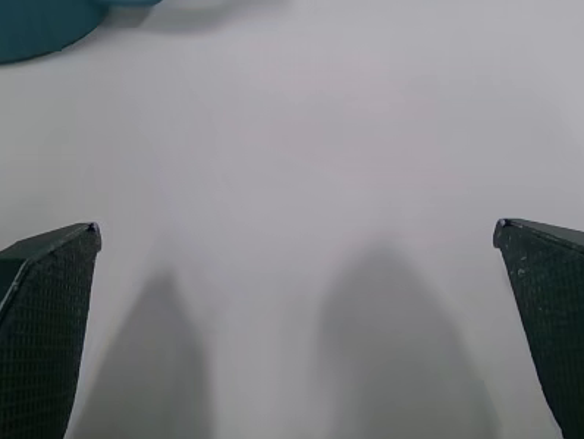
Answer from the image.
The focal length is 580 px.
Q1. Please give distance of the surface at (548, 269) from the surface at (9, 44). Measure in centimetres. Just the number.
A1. 16.4

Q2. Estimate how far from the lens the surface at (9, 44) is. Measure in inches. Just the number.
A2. 6.8

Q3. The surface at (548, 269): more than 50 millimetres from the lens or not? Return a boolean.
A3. True

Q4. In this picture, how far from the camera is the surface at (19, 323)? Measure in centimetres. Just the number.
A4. 6.6

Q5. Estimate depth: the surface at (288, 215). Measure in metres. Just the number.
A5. 0.142

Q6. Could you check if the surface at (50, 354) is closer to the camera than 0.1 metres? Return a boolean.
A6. True

